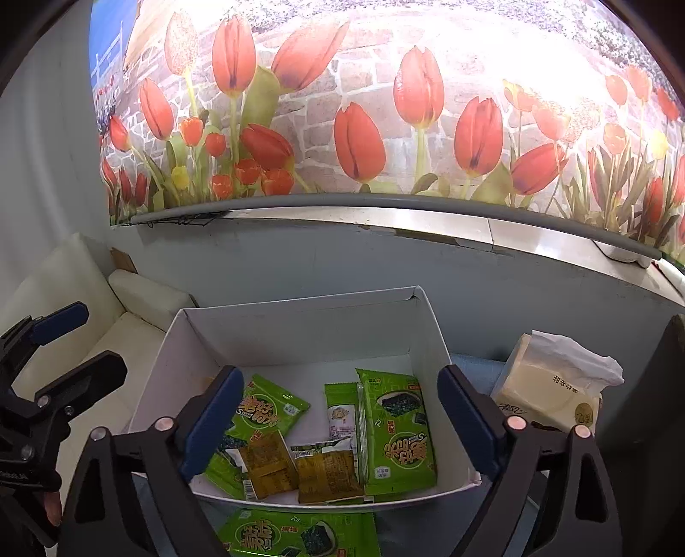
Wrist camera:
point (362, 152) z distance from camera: 11.2 in
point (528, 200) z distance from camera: 9.8 in
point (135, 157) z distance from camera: 14.9 in
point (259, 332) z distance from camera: 12.0 in
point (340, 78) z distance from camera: 8.9 in
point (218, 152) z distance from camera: 13.2 in
